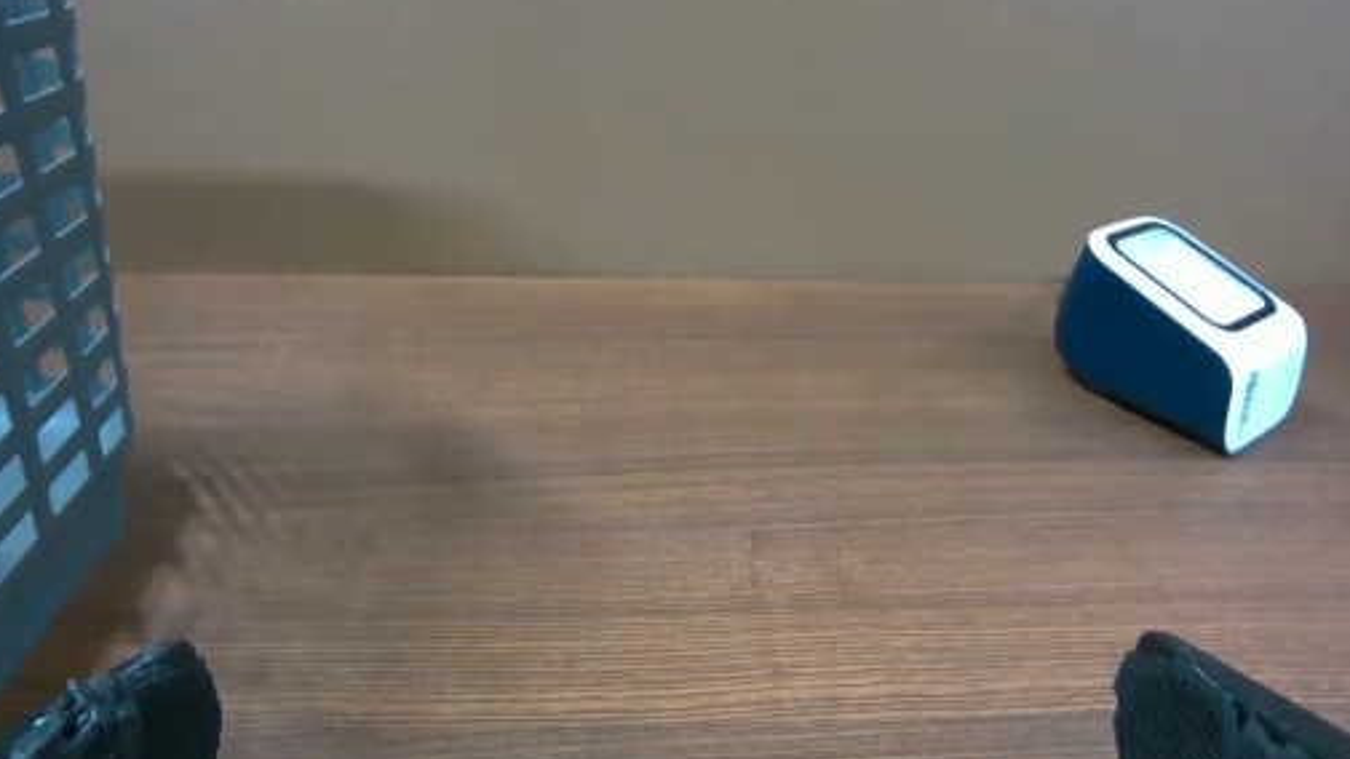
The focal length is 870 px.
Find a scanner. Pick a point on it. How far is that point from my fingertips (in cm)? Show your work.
Where the fingertips would meet: at (660, 688), depth ≈ 9.5 cm
Scanner: at (1182, 335), depth ≈ 44.7 cm
Forward = object depth - fingertip depth = 44.7 - 9.5 = 35.2 cm
Right of the fingertips ≈ 26.7 cm
Down from the fingertips ≈ -5.8 cm
Distance = sqrt(forward^2 + right^2 + down^2) = sqrt(35.2^2 + 26.7^2 + (-5.8)^2) = 44.6 cm
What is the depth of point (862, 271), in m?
0.647
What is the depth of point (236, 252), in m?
0.615
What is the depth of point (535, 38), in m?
0.553
